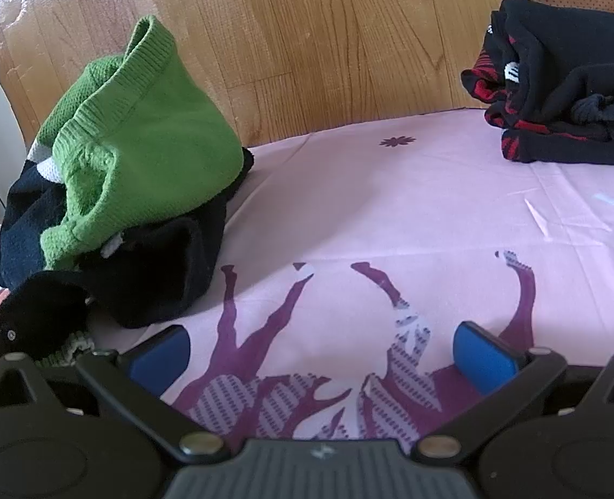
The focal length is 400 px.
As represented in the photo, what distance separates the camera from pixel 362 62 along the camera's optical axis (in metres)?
0.412

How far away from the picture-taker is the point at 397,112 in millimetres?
433

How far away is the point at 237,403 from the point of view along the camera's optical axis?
15.8 cm

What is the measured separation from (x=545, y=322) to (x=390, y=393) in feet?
0.229

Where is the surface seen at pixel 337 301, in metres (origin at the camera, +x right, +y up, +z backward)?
(0.015, -0.025, -0.195)

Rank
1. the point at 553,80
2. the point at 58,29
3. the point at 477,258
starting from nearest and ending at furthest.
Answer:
the point at 477,258 < the point at 553,80 < the point at 58,29

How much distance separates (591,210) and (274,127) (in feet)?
1.240

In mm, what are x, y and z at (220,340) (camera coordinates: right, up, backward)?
(-43, -45, -193)

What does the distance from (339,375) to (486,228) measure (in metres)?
0.117

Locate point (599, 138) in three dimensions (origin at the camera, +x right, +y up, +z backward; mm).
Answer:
(205, 79, -218)

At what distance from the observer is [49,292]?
7.78 inches

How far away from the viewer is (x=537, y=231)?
0.615ft

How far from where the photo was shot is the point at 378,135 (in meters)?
0.392

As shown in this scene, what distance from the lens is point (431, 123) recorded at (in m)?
0.385

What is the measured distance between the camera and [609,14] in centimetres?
24.0

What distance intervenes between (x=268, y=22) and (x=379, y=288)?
36.0cm

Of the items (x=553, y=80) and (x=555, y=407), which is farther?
(x=553, y=80)

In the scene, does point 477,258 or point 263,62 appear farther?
point 263,62

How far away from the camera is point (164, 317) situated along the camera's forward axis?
21.6 centimetres

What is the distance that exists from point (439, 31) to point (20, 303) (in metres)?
0.448

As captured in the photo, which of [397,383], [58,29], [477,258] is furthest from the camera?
[58,29]

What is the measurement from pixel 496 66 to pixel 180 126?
0.258 meters

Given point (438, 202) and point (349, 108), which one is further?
point (349, 108)
